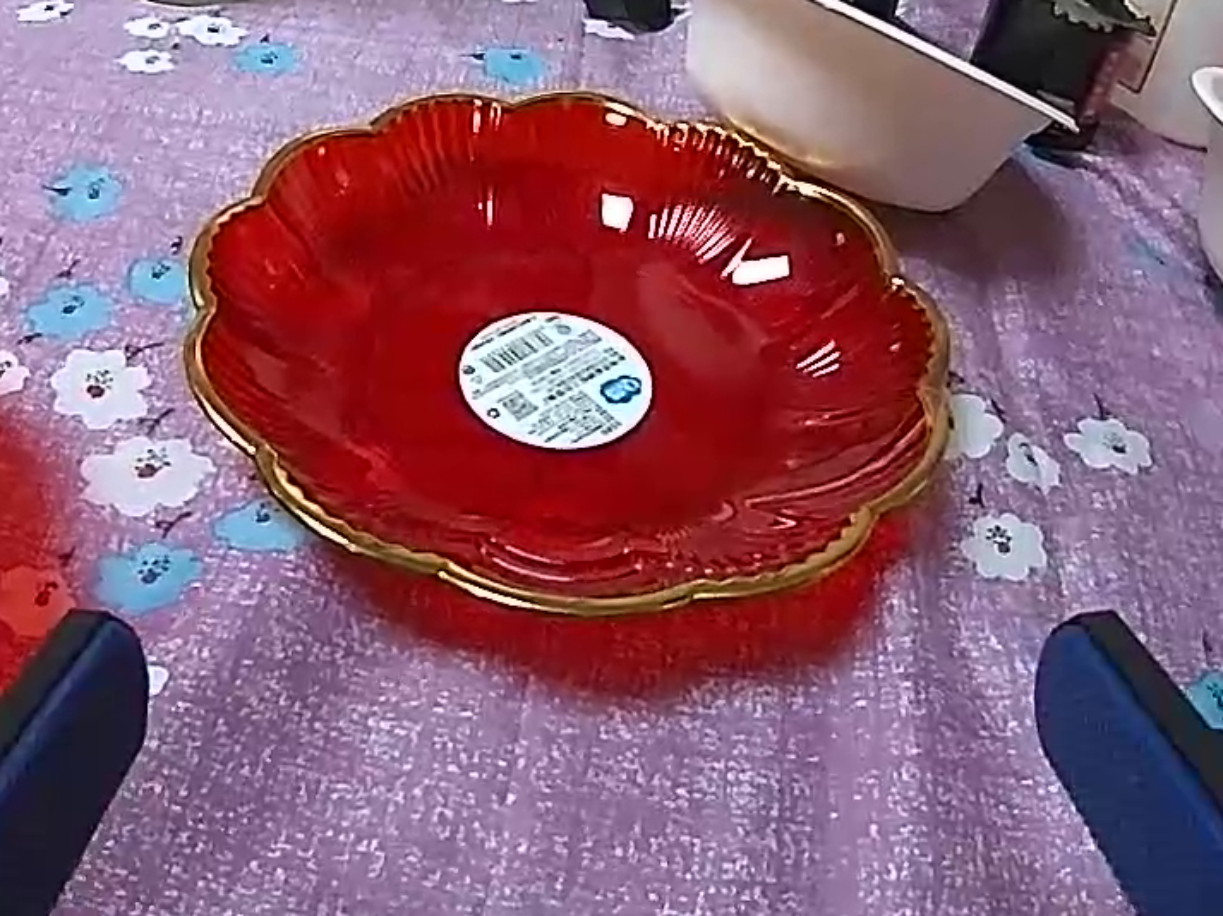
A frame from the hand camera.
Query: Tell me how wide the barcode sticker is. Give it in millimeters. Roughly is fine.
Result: 44 mm or so.
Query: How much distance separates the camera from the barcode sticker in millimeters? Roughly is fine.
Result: Depth: 243 mm.
